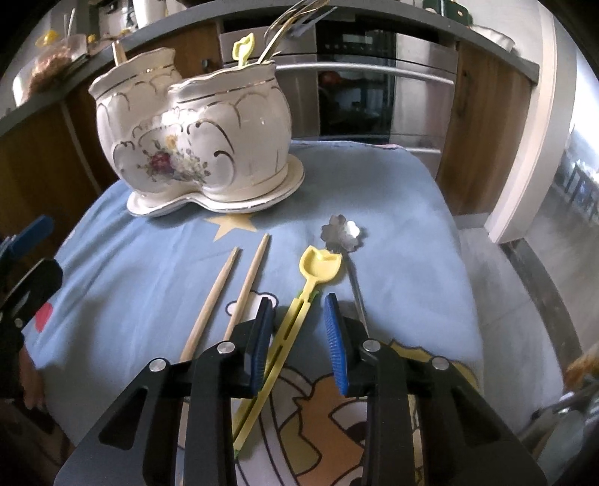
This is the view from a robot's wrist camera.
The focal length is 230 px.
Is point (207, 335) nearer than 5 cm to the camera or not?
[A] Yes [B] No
[B] No
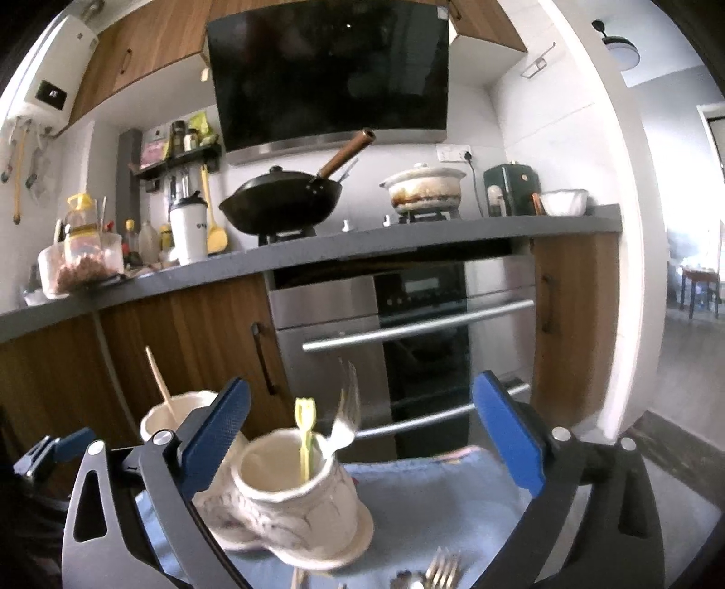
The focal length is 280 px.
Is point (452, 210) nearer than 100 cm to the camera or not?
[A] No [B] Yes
[B] Yes
